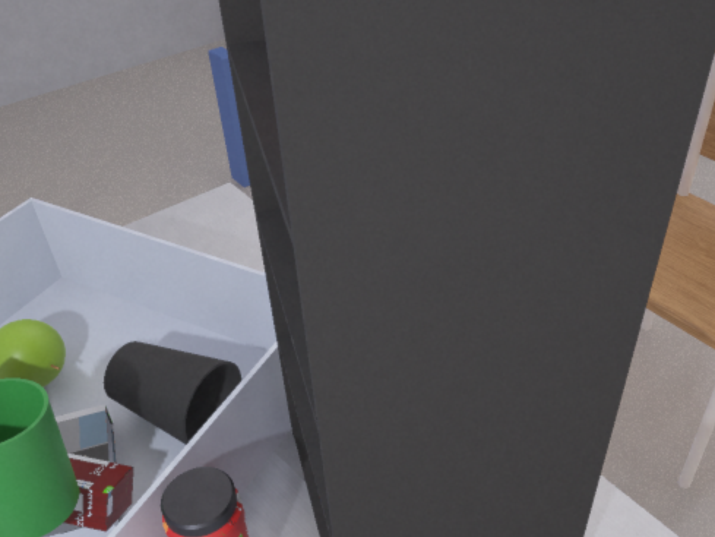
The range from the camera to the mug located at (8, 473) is fifty-six centimetres.
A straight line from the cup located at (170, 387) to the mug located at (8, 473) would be eighteen centimetres long.
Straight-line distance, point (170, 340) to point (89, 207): one hundred ninety-nine centimetres.
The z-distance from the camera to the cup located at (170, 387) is seventy-two centimetres.
